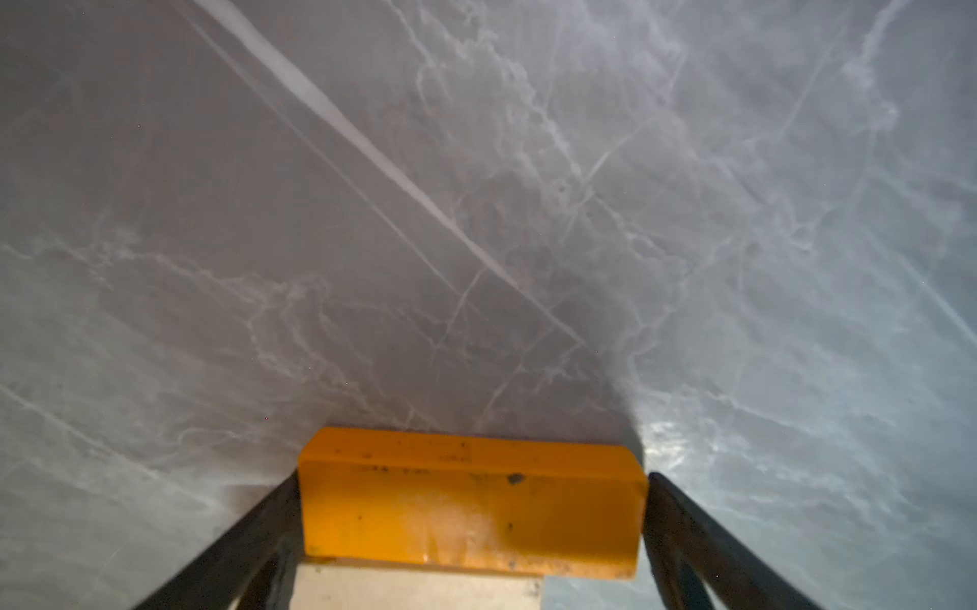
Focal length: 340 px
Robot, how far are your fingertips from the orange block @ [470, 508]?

1.0 centimetres

